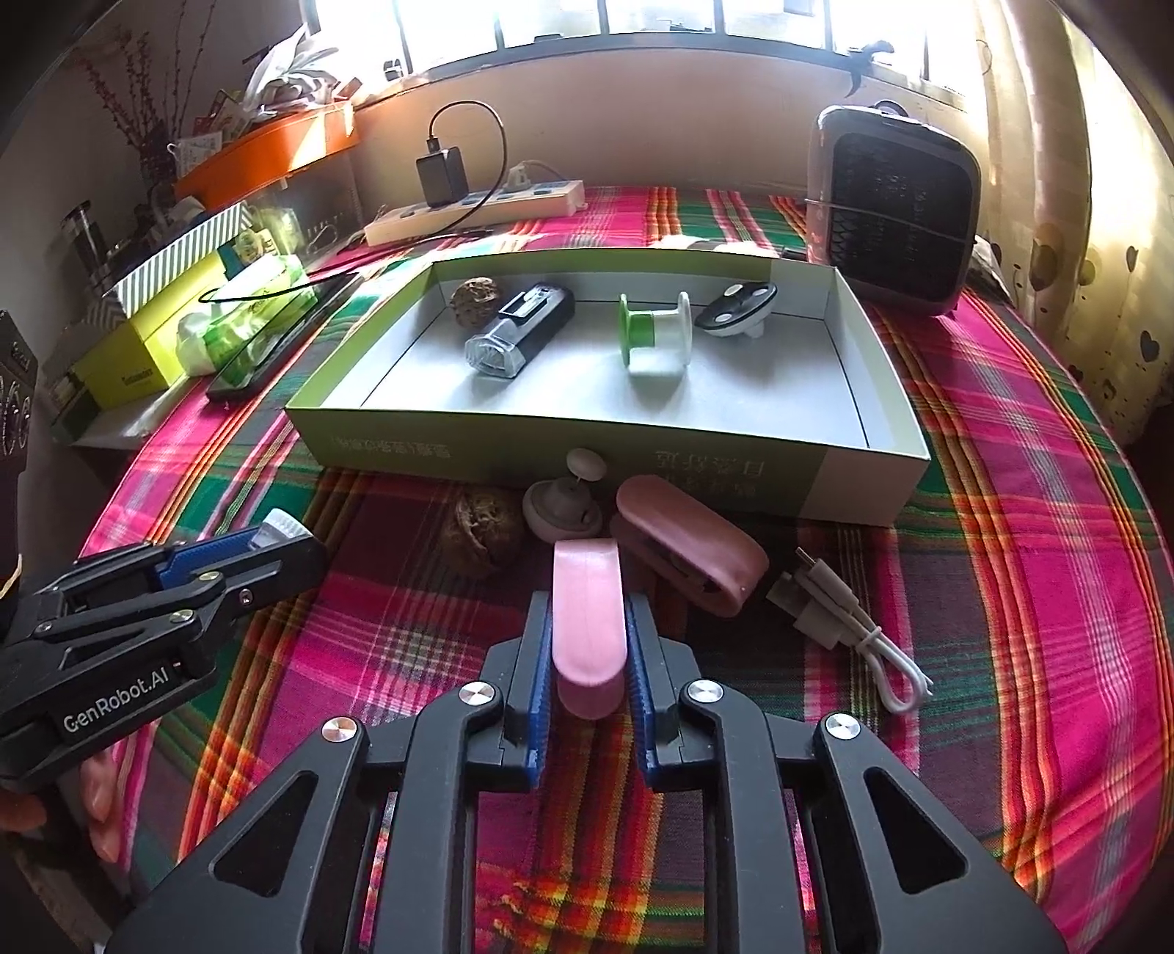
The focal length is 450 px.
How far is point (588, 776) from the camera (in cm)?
10.0
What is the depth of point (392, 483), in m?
0.17
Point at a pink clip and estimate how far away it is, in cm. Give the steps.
Position in the image: (588, 641)
Endpoints: (552, 630), (626, 630)
Size in pixels = 626 - 552 = 74 px
Real size: about 1.7 cm
Distance from the camera = focal length * real size / size in pixels = 450 * 1.7 / 74 = 10.3 cm
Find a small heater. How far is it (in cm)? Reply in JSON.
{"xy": [894, 187], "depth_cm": 17.1}
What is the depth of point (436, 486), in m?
0.17
